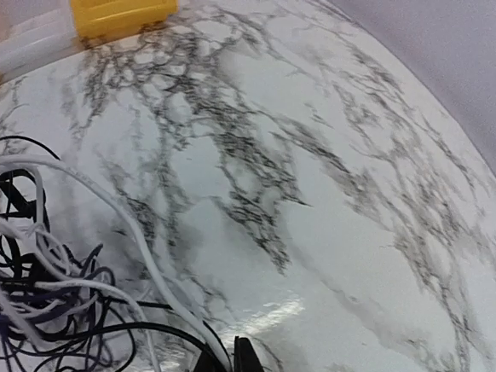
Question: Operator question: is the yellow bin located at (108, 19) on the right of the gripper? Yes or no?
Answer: no

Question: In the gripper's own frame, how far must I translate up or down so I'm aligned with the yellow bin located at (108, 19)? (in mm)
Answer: 154 mm up

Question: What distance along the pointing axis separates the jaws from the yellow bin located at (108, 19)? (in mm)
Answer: ~266 mm

